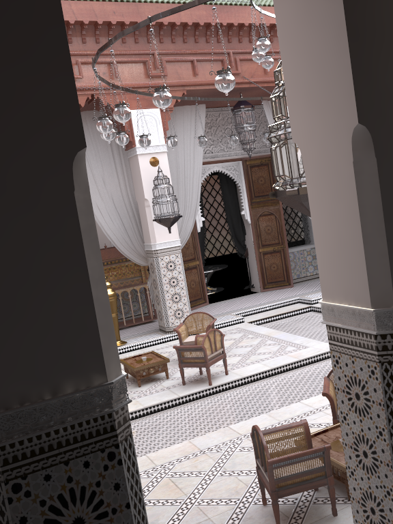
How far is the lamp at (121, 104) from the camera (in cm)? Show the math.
Edges: (113, 49), (116, 121)
True size ≈ 31.3 cm
Size in pixels = √((116 − 113)² + (121 − 49)²) = 72 px
Focal length ≈ 610 px
Distance from the camera = focal length × true size ÷ size in pixels = 610 × 31.3 ÷ 72 = 265.2 cm
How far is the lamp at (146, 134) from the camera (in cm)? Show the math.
Edges: (138, 94), (140, 146)
True size ≈ 32.4 cm
Size in pixels = √((140 − 138)² + (146 − 94)²) = 52 px
Distance from the camera = focal length × true size ÷ size in pixels = 610 × 32.4 ÷ 52 = 380.1 cm
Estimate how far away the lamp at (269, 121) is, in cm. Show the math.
Edges: (267, 100), (268, 146)
True size ≈ 36.4 cm
Size in pixels = √((268 − 267)² + (146 − 100)²) = 46 px
Distance from the camera = focal length × true size ÷ size in pixels = 610 × 36.4 ÷ 46 = 482.7 cm
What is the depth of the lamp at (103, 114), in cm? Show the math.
Edges: (94, 68), (111, 141)
True size ≈ 36.0 cm
Size in pixels = √((111 − 94)² + (141 − 68)²) = 75 px
Distance from the camera = focal length × true size ÷ size in pixels = 610 × 36.0 ÷ 75 = 292.8 cm
